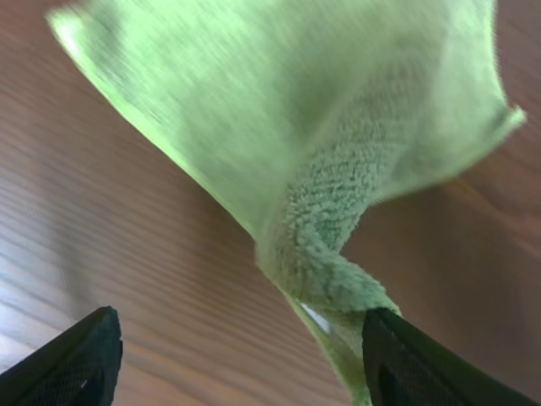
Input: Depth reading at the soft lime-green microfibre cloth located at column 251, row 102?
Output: 20.0 centimeters
